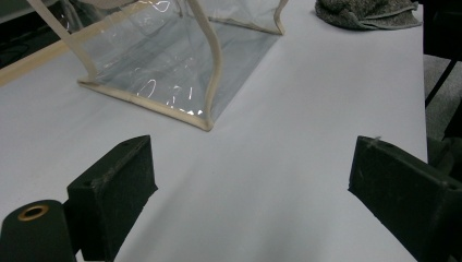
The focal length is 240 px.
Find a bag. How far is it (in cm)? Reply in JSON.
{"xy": [170, 52], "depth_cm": 36.8}
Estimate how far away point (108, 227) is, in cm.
6.5
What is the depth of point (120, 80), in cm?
32.3
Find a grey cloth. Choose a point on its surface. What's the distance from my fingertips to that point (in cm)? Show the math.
Where the fingertips would meet: pixel (251, 146), depth ≈ 11.4 cm
Grey cloth: pixel (359, 14), depth ≈ 40.0 cm
Forward = object depth − fingertip depth = 40.0 − 11.4 = 28.6 cm
Right of the fingertips ≈ 20.8 cm
Down from the fingertips ≈ -20.5 cm
Straight-line distance = √(forward² + right² + down²) = √(28.6² + 20.8² + (-20.5)²) = 40.9 cm
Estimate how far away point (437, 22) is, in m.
0.41
